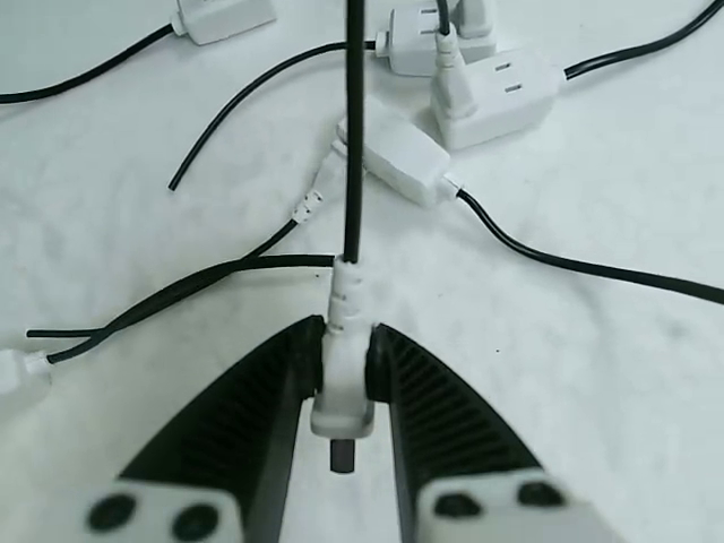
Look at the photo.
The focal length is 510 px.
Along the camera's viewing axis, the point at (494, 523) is 0.072 m out.
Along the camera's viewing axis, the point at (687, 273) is 0.196 m out.
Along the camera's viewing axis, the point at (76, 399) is 0.221 m out.
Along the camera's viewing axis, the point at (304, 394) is 0.130 m out.
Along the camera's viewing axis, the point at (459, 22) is 0.227 m out.
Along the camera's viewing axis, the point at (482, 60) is 0.220 m out.
